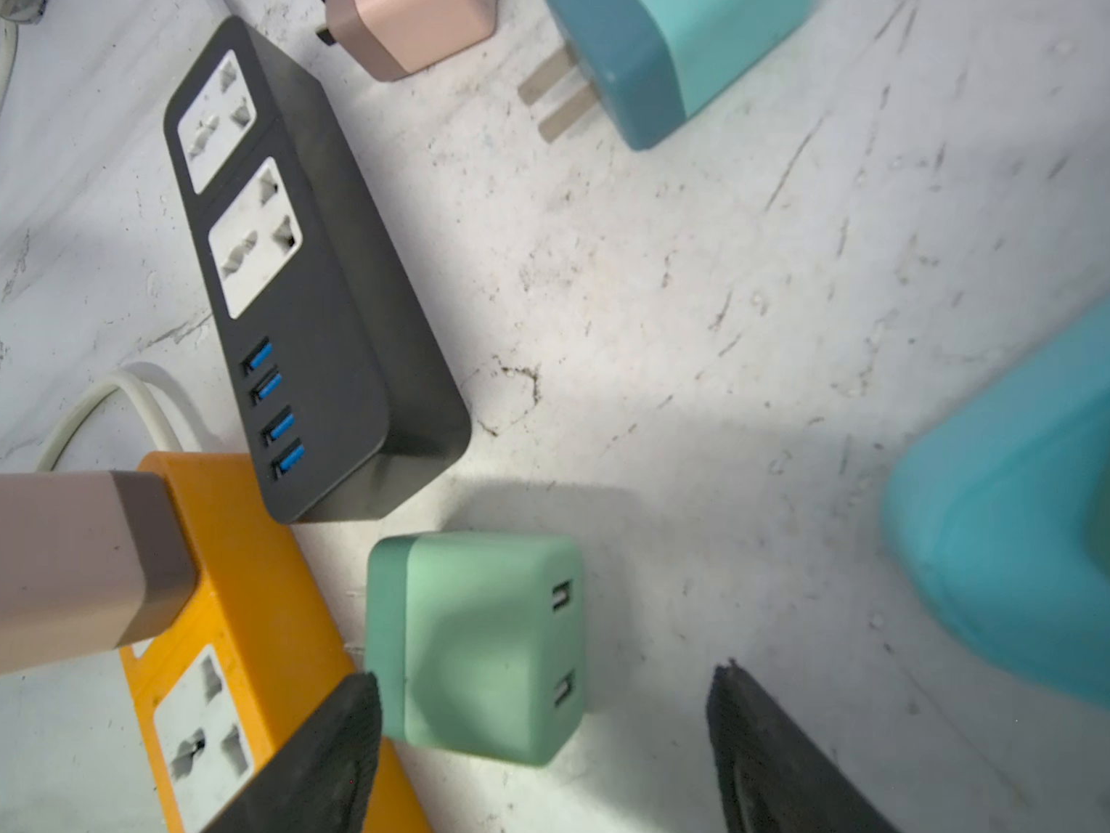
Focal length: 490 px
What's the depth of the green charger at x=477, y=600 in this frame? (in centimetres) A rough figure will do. That's 10 cm.
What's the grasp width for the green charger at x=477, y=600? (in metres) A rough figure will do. About 0.05 m across.
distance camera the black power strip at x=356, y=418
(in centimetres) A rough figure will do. The black power strip at x=356, y=418 sits about 12 cm away.
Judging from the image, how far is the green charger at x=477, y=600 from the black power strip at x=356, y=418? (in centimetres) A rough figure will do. It's about 5 cm.
